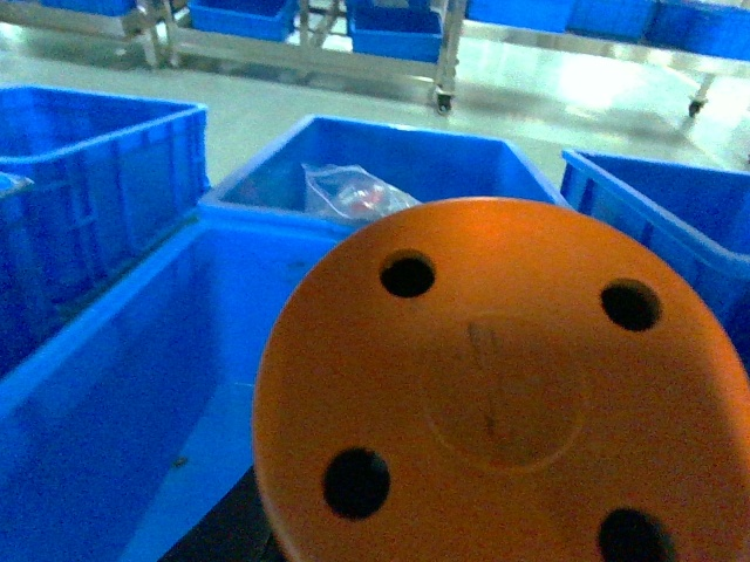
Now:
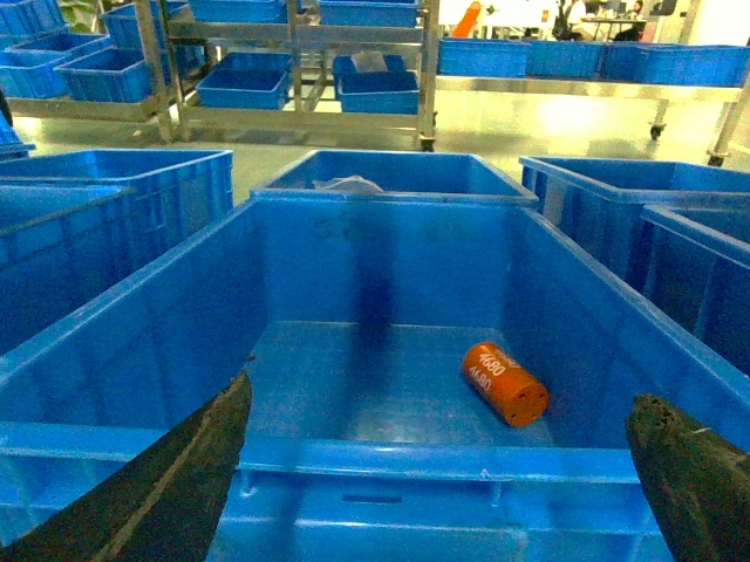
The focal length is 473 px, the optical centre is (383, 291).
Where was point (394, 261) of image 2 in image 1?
hidden
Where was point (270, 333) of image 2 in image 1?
[215, 408]
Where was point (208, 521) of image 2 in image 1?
on the gripper
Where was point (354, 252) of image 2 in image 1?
hidden
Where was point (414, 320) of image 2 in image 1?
hidden
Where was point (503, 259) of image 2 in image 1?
hidden
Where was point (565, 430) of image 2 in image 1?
out of view
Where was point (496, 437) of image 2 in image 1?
out of view
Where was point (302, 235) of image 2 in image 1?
[269, 281]
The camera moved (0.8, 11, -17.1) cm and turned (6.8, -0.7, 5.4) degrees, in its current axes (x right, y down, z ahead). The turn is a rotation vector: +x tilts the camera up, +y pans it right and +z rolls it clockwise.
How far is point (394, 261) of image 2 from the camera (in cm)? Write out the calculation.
Same point in image 1: hidden, so can't triangulate
Estimated depth ≈ 56.3 cm
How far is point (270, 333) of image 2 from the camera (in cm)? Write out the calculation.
Same point in image 1: (215, 408)
Lens distortion: small
Without the rotation = (215, 408) rotated by (-6.8, 0.7, -5.4) degrees = (230, 485)
Disparity in y = 485 − 333 = 152 px
Pixels from centre = 485 − 291 = 194 px
Depth = (focal length × move down − pixels from centre × move ahead) ÷ disparity = (473 × 11 − 194 × (-17.1)) ÷ 152 = (5203 − (-3317.4)) ÷ 152 = 8520.4 ÷ 152 = 56.1 cm
